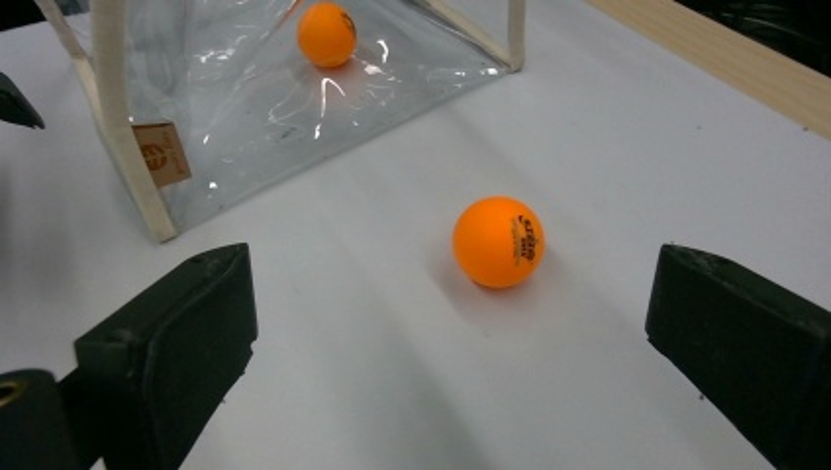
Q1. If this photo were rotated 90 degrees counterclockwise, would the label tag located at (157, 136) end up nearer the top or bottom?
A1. bottom

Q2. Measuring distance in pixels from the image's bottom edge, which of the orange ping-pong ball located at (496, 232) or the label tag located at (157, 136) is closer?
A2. the orange ping-pong ball

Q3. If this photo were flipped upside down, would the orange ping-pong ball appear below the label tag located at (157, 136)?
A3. no

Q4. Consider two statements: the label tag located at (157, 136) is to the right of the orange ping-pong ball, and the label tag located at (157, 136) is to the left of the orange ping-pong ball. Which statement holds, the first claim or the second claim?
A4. the second claim

